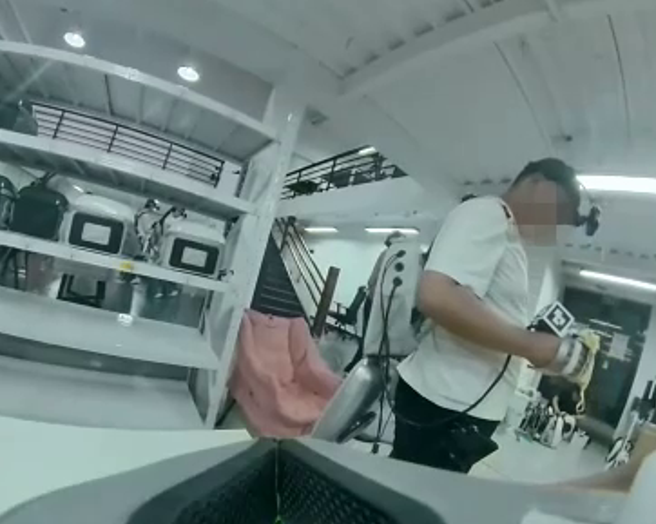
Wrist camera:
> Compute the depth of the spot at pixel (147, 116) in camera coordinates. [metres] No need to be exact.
1.3 m.
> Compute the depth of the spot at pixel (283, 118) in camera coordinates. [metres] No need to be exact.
2.1 m.
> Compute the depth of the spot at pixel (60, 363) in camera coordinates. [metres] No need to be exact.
1.2 m.
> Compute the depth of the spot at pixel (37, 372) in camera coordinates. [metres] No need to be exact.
1.0 m.
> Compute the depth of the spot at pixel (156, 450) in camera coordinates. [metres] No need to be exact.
0.4 m.
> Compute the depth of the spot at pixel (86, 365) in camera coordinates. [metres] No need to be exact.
1.3 m.
